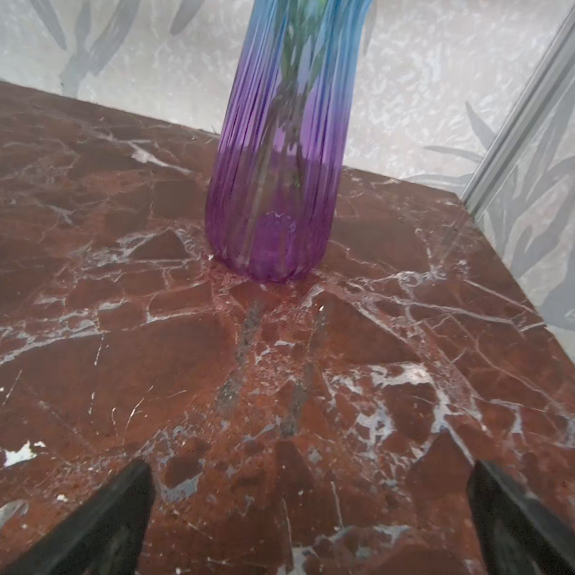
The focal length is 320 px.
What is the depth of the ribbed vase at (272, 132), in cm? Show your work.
True span ~ 8.5 cm
Opposite edges: (223, 124), (345, 145)
Span in pixels = sqrt((345 - 223)**2 + (145 - 124)**2) = 124 px
Depth = focal length * true span / span in pixels = 320 * 8.5 / 124 = 21.9 cm
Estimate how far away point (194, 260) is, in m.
0.268
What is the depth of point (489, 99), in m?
0.455
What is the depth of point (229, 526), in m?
0.155
